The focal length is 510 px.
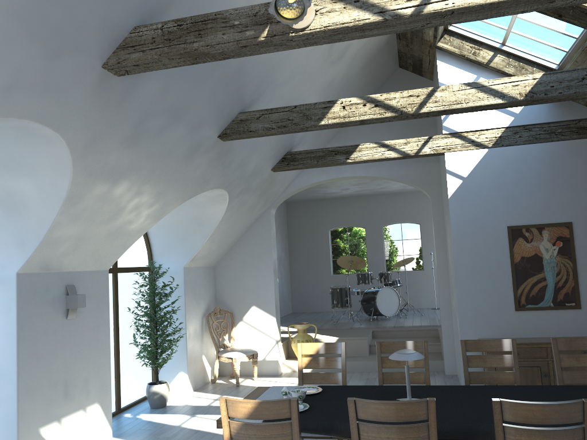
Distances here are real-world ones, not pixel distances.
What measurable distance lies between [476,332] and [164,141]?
4405mm

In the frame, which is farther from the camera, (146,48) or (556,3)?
(146,48)

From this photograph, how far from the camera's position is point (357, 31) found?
300 cm

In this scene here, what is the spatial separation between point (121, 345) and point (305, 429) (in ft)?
13.6

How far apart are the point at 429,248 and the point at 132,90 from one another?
1027 cm

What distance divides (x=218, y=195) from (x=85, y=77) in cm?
343

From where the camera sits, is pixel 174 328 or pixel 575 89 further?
pixel 174 328

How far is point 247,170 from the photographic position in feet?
21.4

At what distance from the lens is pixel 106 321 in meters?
5.50

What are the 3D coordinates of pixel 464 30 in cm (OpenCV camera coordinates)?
(217, -242, 648)

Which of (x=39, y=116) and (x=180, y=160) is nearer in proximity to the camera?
(x=39, y=116)

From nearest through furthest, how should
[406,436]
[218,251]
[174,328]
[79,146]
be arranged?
[406,436] < [79,146] < [174,328] < [218,251]

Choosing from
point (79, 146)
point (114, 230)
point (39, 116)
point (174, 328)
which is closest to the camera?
point (39, 116)

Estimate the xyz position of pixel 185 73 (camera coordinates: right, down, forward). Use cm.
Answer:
(-85, -116, 402)

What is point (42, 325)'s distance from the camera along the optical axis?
456 cm

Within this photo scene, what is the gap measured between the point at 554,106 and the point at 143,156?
499 cm

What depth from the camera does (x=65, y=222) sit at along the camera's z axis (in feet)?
14.1

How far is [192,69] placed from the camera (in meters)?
4.06

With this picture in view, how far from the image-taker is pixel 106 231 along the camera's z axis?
4.94m

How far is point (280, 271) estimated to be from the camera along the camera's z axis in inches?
495

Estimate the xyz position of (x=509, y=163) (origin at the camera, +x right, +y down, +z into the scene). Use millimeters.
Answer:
(2711, -709, 6385)

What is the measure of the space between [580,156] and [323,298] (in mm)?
8102

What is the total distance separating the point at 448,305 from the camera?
301 inches
